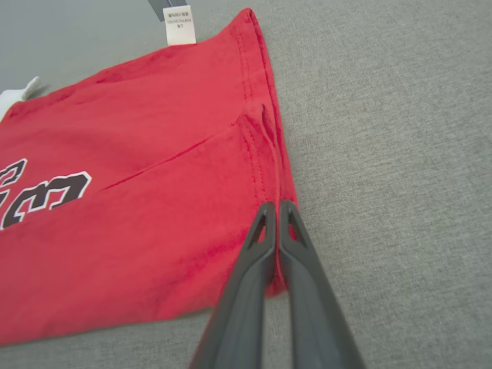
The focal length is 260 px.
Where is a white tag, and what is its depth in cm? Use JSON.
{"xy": [177, 13], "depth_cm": 23.2}
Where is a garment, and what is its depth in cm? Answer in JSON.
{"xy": [123, 172], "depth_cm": 17.7}
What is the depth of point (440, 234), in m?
0.12
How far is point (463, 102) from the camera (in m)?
0.15
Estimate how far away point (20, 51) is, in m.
0.60
